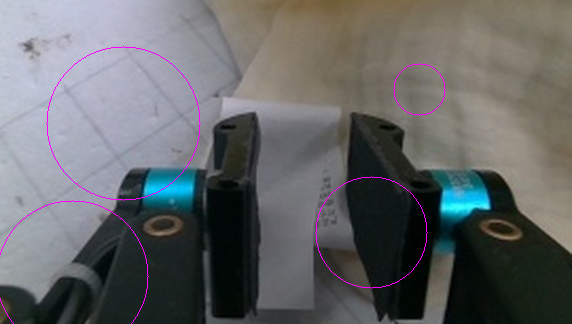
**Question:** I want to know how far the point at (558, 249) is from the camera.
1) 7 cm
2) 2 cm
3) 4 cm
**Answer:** 1) 7 cm

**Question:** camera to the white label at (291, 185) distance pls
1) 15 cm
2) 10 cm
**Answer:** 2) 10 cm

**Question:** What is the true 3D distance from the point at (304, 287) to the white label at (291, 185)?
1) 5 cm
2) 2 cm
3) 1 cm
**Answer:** 2) 2 cm

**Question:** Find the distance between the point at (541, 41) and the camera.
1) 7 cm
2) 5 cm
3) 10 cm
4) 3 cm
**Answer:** 3) 10 cm

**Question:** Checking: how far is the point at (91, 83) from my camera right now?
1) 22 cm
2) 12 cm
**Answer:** 2) 12 cm

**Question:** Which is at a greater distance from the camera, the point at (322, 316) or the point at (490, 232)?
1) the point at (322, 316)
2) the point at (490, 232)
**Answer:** 1) the point at (322, 316)

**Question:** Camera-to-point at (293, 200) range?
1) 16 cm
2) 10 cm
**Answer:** 2) 10 cm

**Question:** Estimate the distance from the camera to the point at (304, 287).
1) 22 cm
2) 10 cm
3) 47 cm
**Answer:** 2) 10 cm

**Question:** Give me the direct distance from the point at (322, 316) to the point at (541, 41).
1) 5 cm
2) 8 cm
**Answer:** 2) 8 cm

